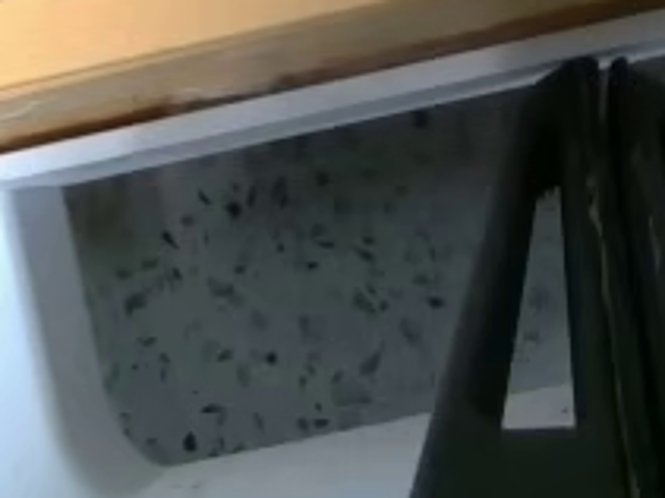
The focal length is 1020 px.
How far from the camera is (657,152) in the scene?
114mm

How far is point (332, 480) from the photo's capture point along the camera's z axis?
0.435 feet

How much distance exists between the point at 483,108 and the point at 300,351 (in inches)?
1.95

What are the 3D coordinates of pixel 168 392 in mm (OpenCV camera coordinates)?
(-26, 23, 177)

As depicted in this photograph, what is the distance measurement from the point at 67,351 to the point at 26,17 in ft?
0.183

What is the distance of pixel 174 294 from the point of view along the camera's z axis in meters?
0.176

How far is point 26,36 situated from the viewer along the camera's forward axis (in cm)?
9.7

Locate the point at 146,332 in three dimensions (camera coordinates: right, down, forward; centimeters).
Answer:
(-2.9, 1.3, 17.7)

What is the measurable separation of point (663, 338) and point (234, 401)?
0.092 metres

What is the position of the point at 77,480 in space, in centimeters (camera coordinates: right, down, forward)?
(-3.0, 2.8, 13.6)

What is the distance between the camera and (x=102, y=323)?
0.585 ft

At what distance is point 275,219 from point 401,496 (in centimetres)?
5.6

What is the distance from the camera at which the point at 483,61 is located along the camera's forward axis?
0.113 metres

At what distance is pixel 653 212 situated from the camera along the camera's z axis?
10.7cm

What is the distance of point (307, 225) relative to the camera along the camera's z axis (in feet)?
0.560

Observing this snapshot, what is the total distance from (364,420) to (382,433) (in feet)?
0.118

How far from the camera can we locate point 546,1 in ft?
0.321

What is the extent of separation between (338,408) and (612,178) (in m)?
0.073
